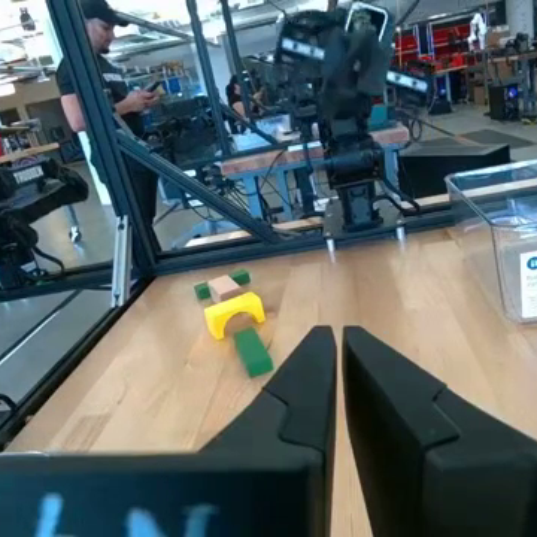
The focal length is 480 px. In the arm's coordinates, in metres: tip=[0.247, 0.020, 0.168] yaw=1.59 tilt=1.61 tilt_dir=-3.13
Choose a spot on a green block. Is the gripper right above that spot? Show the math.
Green block: pixel (255, 357)
Spot straight below the gripper: below the picture
Error right in the picture ~ -0.086 m
Error up in the picture ~ 0.312 m
Picture right, in the arm's axes = (cos(yaw), sin(yaw)) = (cos(1.59), sin(1.59)) = (-0.019, 1.000)
Picture up, in the arm's axes = (-sin(yaw), cos(yaw)) = (-1.000, -0.019)
Move = error right * picture right + error up * picture up = -0.086 * (-0.019, 1.000) + 0.312 * (-1.000, -0.019) = (-0.310, -0.092) m
Target = tip + move = (0.247, 0.020) + (-0.310, -0.092) = (-0.063, -0.072) m
Length of the move = sqrt((-0.310)**2 + (-0.092)**2) = 0.323 m
Lined up (within 0.02 m)? 0.323 >= 0.02, so no
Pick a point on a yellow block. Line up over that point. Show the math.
Yellow block: pixel (242, 305)
Spot straight below the gripper: below the picture
Error right in the picture ~ -0.105 m
Error up in the picture ~ 0.402 m
Picture right, in the arm's axes = (cos(yaw), sin(yaw)) = (cos(1.59), sin(1.59)) = (-0.019, 1.000)
Picture up, in the arm's axes = (-sin(yaw), cos(yaw)) = (-1.000, -0.019)
Move = error right * picture right + error up * picture up = -0.105 * (-0.019, 1.000) + 0.402 * (-1.000, -0.019) = (-0.400, -0.113) m
Target = tip + move = (0.247, 0.020) + (-0.400, -0.113) = (-0.153, -0.093) m
Length of the move = sqrt((-0.400)**2 + (-0.113)**2) = 0.416 m
Lined up to begin with (within 0.02 m)? 0.416 >= 0.02, so no
